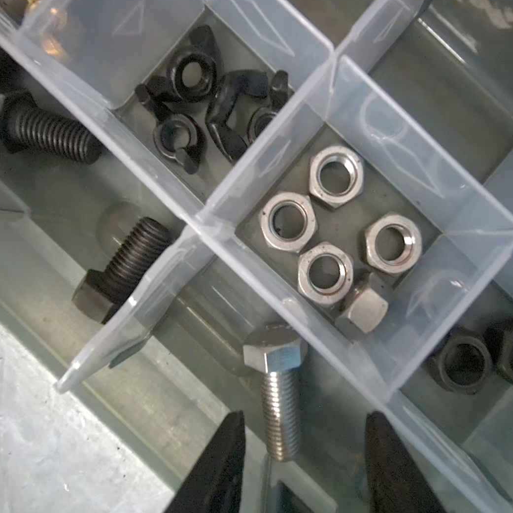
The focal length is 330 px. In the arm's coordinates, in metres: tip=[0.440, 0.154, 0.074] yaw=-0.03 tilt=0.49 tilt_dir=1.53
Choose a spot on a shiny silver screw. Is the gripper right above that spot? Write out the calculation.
Shiny silver screw: pixel (279, 393)
Where the gripper would land: (300, 375)
Error right in the picture ≈ -0.008 m
Error up in the picture ≈ -0.006 m
Picture right, in the arm's axes = (cos(yaw), sin(yaw)) = (cos(-0.03), sin(-0.03)) = (1.000, -0.030)
Picture up, in the arm's axes = (-sin(yaw), cos(yaw)) = (0.030, 1.000)
Move = error right · picture right + error up · picture up = -0.008 · (1.000, -0.030) + (-0.006) · (0.030, 1.000) = (-0.008, -0.006) m
Goal = tip + move = (0.440, 0.154) + (-0.008, -0.006) = (0.432, 0.148) m
Length of the move = √((-0.008)² + (-0.006)²) = 0.010 m
Lined up (within 0.02 m)? 0.010 < 0.02, so yes
